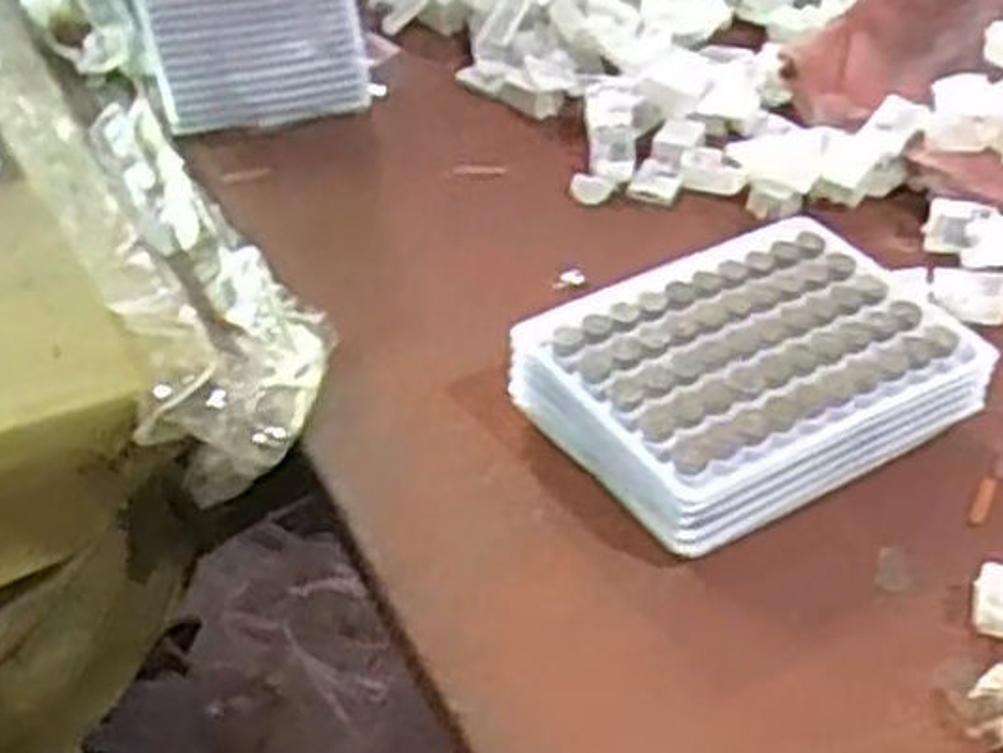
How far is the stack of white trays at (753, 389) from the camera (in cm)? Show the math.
Edges: (508, 389), (997, 353)
Real size ≈ 16.0 cm
Size in pixels = sqrt((997 - 508)^2 + (389 - 353)^2) = 490 px
Focal length ≈ 1340 px
Depth = focal length * real size / size in pixels = 1340 * 16.0 / 490 = 43.8 cm
